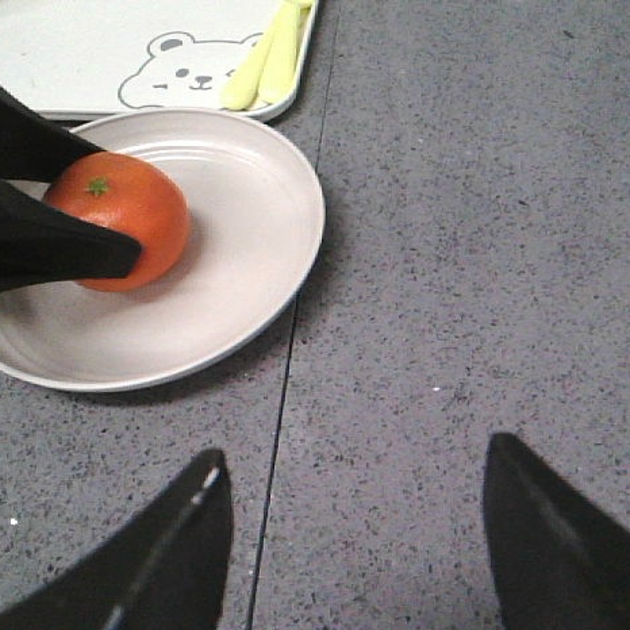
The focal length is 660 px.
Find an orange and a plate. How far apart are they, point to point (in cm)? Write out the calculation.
Orange: at (119, 192), depth ≈ 32.4 cm
Plate: at (60, 334), depth ≈ 34.2 cm
Difference in the image plane ≈ 7.9 cm
Depth difference = 34.2 - 32.4 = 1.8 cm
Straight-line distance = √(difference in the image plane² + depth difference²) = √(7.9² + 1.8²) = 8.1 cm
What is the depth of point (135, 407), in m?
0.31
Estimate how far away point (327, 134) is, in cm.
42.3
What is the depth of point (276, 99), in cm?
43.6
